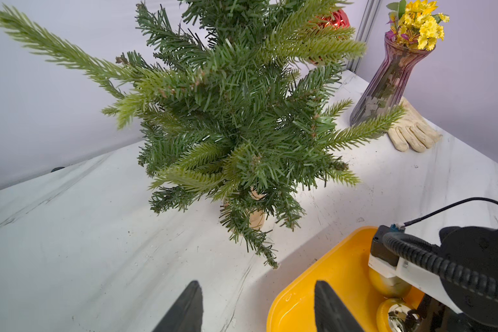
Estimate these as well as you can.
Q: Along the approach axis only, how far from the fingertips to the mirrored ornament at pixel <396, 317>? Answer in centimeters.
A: Still 11.6 centimeters.
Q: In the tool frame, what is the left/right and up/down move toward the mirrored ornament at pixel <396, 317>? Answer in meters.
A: You'd move 0.183 meters to the right and 0.214 meters down.
